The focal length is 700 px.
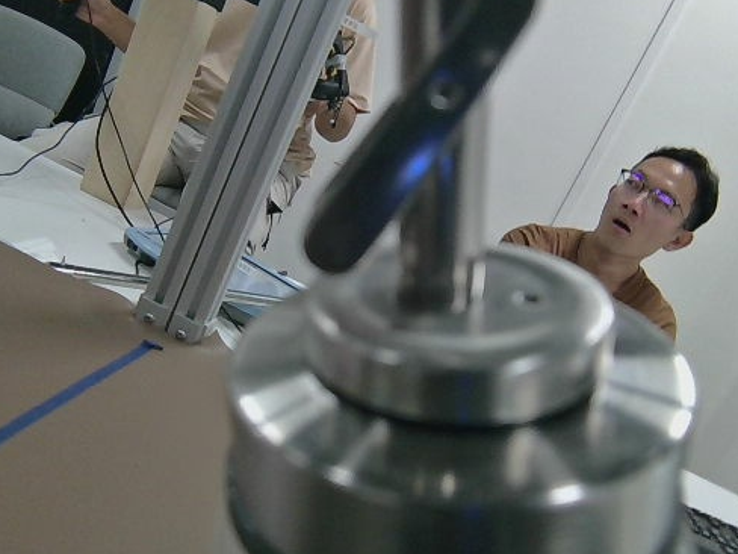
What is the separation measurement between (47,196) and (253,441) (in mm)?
1172

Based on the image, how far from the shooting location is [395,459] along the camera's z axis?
5.05 inches

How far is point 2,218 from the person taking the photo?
0.994m

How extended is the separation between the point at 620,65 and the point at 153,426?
2243mm

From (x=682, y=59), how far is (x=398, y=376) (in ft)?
8.259

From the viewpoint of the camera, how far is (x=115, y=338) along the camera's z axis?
0.585 metres

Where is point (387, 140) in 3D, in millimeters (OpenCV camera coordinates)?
(3, -25, 131)

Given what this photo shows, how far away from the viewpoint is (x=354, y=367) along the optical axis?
13.8cm

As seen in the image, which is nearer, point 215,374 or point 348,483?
point 348,483

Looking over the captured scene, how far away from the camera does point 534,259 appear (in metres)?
0.167

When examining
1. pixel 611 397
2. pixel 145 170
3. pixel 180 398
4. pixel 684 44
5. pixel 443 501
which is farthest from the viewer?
pixel 684 44

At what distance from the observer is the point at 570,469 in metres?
0.128

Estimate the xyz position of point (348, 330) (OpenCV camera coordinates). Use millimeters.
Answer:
(-4, 11, 142)

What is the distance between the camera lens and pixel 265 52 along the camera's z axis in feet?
1.857

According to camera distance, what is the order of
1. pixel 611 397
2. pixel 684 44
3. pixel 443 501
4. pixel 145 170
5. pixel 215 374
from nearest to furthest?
1. pixel 443 501
2. pixel 611 397
3. pixel 215 374
4. pixel 145 170
5. pixel 684 44

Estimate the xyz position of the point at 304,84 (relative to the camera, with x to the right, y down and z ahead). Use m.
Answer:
(-0.052, -0.156, 0.569)

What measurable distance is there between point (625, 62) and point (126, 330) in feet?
7.105

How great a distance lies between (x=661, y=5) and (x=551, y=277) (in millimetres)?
2477

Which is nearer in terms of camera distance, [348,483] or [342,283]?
[348,483]

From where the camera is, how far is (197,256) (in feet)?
1.988

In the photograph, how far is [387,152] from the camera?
5.15 inches

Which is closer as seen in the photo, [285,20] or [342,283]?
[342,283]

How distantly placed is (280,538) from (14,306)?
1.647 ft
